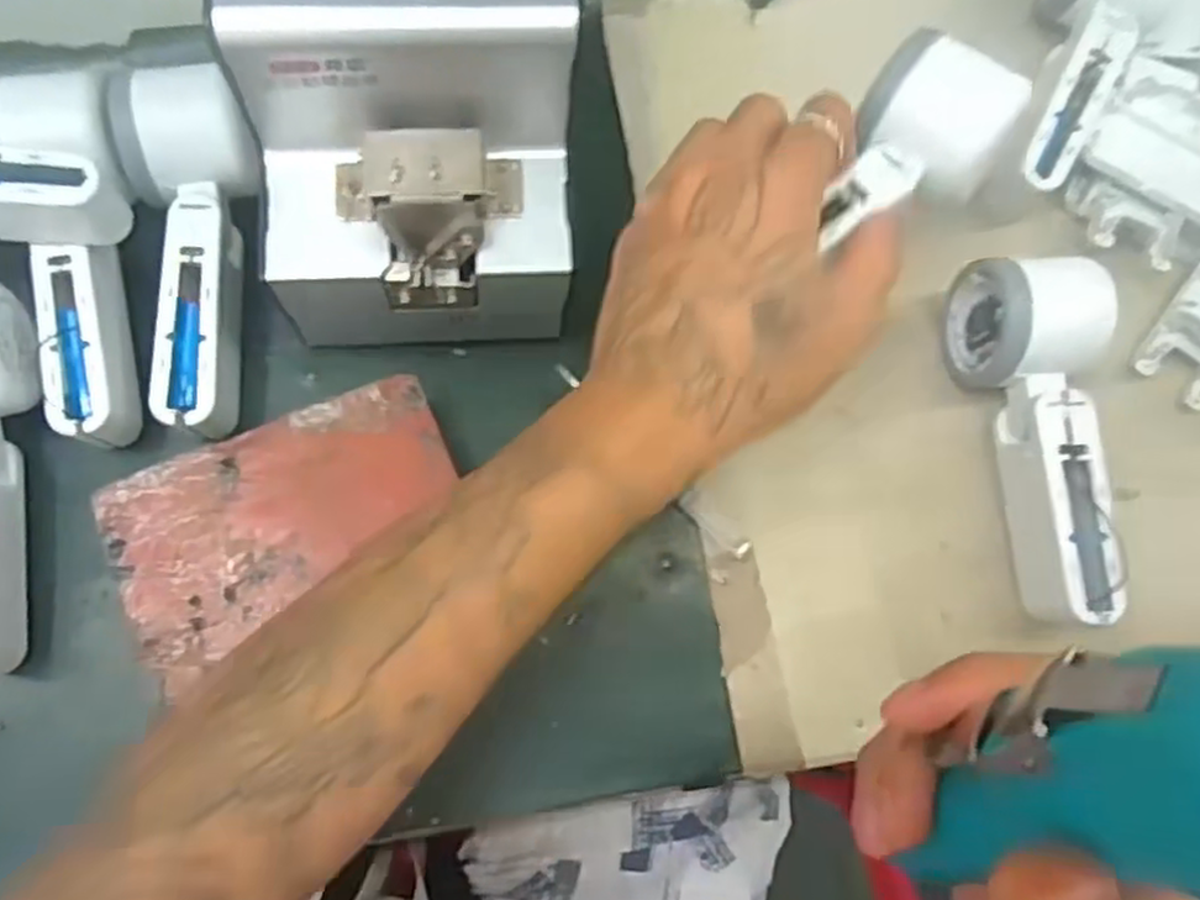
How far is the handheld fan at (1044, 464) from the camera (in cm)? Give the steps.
Edges: (1028, 259), (1040, 622)
Actual span: about 16.4 cm
Span in pixels = sqrt((1040 - 1028)^2 + (622 - 259)^2) = 363 px
Focal length: about 840 px
Depth = focal length * actual span / span in pixels = 840 * 16.4 / 363 = 38.0 cm
